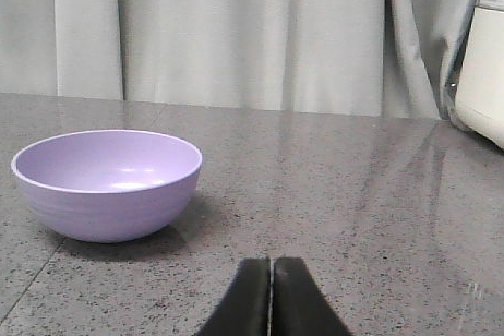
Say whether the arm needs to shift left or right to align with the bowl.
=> left
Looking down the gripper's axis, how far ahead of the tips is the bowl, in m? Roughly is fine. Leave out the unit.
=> 0.32
